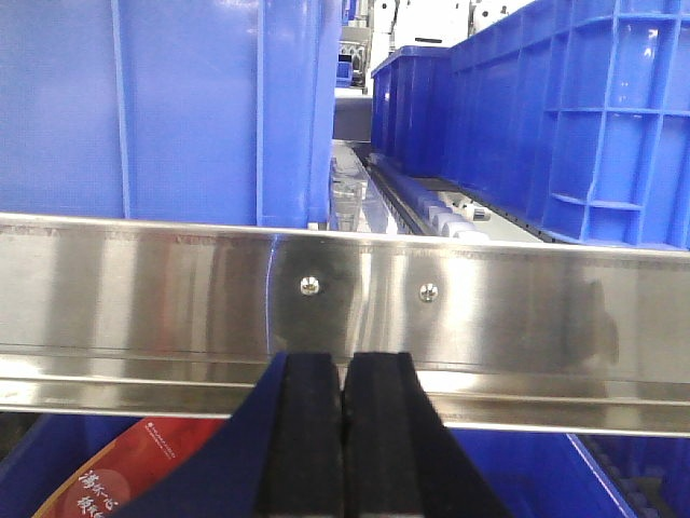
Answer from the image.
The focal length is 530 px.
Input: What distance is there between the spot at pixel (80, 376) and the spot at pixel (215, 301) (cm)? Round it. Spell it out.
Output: Eight centimetres
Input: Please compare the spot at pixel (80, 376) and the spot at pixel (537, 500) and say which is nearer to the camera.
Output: The spot at pixel (80, 376)
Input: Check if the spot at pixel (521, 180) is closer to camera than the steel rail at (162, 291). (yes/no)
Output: No
